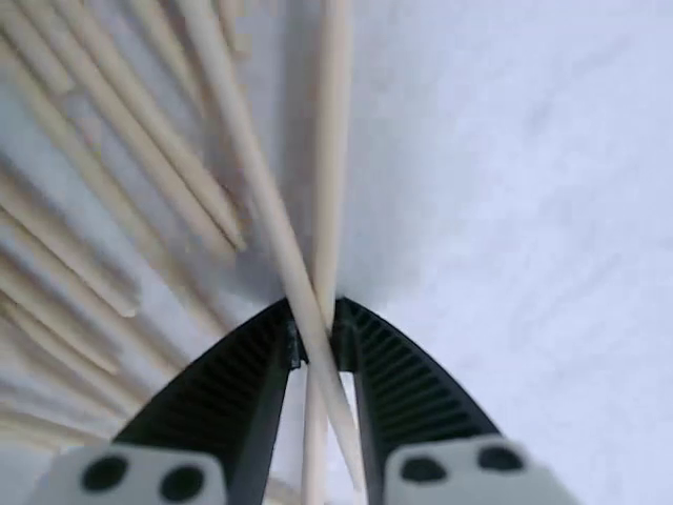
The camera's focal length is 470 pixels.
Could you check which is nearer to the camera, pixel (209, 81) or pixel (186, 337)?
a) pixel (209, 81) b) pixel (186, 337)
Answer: a)
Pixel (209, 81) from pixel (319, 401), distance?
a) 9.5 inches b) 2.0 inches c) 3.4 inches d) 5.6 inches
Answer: c)
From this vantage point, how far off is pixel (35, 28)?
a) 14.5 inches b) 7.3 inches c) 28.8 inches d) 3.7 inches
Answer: d)
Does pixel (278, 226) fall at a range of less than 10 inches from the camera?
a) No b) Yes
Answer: b)
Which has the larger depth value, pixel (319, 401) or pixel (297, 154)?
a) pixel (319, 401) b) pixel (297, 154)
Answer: a)
